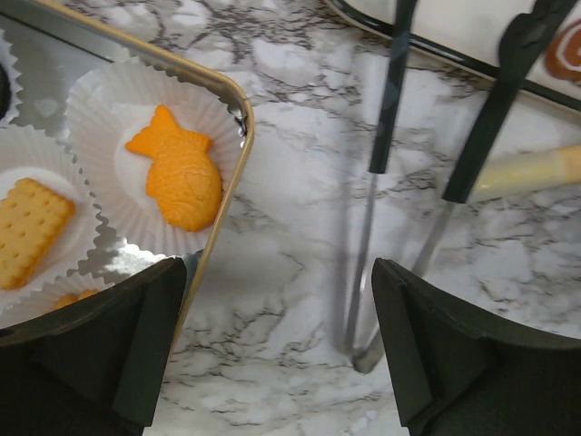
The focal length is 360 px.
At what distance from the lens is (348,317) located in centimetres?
21.4

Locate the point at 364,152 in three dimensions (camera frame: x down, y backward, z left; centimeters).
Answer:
(-4.2, -21.2, -4.2)

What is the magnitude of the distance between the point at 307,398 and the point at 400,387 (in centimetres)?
11.4

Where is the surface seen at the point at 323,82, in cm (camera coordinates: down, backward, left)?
(-8.1, -20.6, -1.7)

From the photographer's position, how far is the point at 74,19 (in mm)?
169

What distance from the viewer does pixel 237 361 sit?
20.4cm

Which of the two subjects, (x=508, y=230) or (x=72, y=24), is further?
(x=508, y=230)

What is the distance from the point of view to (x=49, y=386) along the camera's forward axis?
0.067 m

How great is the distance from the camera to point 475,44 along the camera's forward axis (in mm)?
217

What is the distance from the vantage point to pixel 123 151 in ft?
0.607

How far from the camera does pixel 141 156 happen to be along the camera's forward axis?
0.609ft

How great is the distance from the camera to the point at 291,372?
0.210 metres

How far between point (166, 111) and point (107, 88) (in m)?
0.033

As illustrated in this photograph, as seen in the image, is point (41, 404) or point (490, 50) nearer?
point (41, 404)

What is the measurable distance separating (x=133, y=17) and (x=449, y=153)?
0.645 ft

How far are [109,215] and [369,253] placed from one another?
0.146 m

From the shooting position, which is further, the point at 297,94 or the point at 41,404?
the point at 297,94

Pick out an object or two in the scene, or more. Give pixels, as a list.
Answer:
- tin [239,154]
